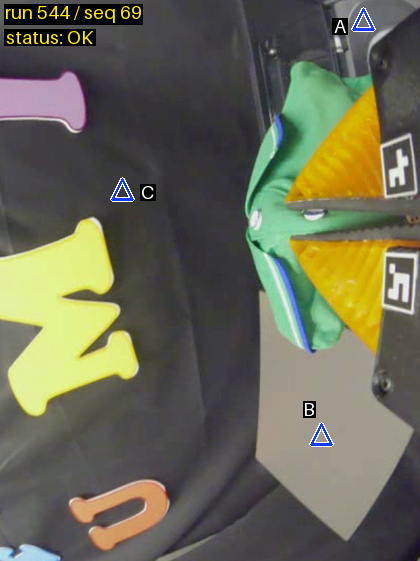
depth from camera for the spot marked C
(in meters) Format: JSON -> {"result_m": 0.64}
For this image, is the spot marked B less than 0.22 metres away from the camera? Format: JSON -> {"result": false}
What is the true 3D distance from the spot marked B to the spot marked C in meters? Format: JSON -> {"result_m": 0.61}
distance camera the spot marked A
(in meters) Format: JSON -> {"result_m": 0.34}
